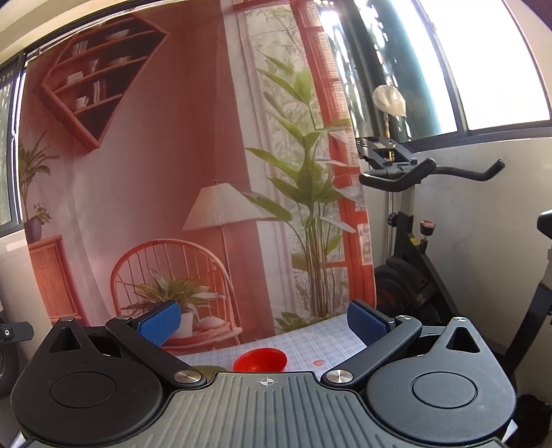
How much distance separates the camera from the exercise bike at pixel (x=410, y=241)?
Close to 81.3 cm.
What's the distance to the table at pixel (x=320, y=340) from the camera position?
Depth: 63.3 cm.
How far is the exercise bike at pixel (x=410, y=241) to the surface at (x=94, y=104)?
It comes to 120.4 cm.
